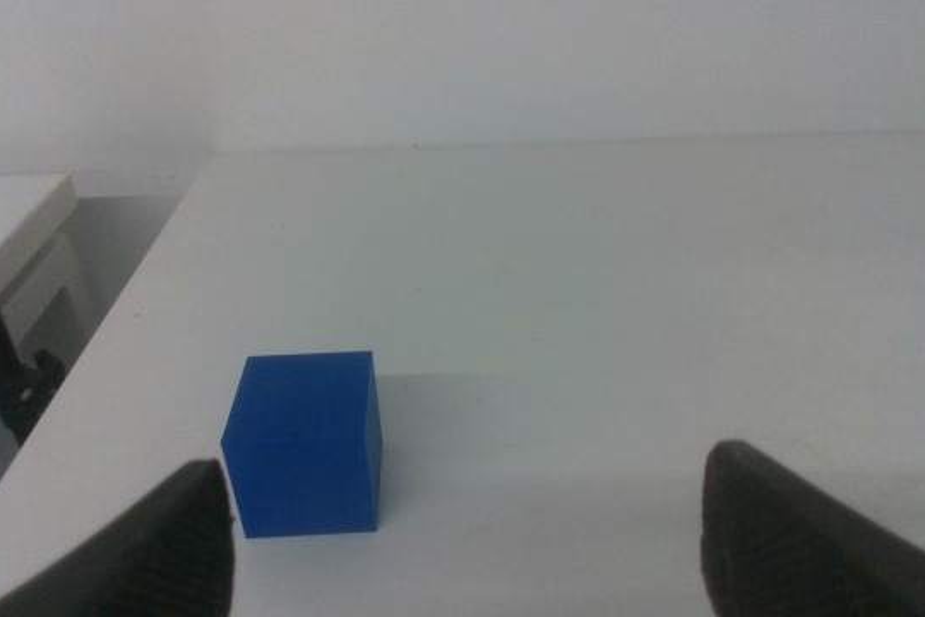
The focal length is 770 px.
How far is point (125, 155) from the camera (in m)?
0.616
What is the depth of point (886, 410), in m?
0.341
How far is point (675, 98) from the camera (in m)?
0.597
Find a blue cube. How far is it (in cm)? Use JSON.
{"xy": [302, 431], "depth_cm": 27.0}
